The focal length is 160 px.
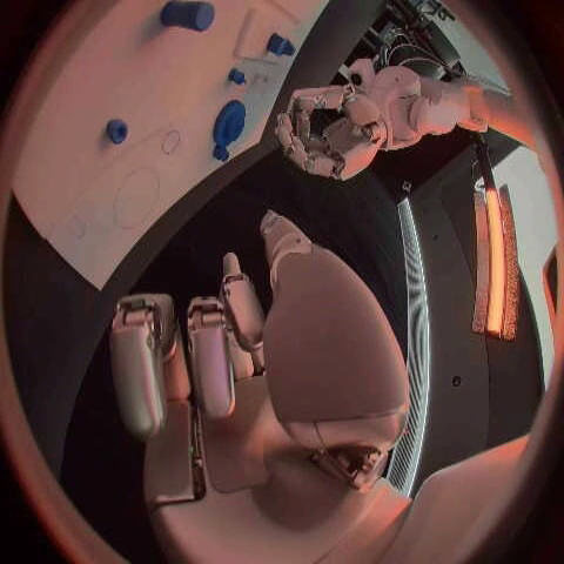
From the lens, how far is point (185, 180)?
190mm

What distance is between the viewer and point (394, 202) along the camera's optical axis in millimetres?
2283

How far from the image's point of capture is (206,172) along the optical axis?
22.8 cm

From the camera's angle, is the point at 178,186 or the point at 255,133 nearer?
the point at 178,186

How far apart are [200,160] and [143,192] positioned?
96 millimetres

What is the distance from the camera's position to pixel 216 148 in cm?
20.4

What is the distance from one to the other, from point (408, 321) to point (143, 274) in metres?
2.247

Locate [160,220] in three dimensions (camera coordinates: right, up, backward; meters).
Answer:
(-0.182, 0.074, -0.196)

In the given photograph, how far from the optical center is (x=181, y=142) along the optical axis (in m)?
0.138

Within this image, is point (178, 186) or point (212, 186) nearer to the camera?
point (178, 186)

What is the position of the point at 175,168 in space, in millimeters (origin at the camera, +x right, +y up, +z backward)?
(-132, 115, -158)

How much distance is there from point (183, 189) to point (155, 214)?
0.054 meters

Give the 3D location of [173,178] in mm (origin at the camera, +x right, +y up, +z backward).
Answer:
(-139, 108, -164)

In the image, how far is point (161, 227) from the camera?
20.9cm

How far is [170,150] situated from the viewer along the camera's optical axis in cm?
13.2

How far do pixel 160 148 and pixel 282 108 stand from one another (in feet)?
1.053

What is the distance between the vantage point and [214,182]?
0.293 m

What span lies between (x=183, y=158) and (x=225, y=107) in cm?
7.8

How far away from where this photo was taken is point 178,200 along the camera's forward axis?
212 mm

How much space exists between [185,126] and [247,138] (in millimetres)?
185
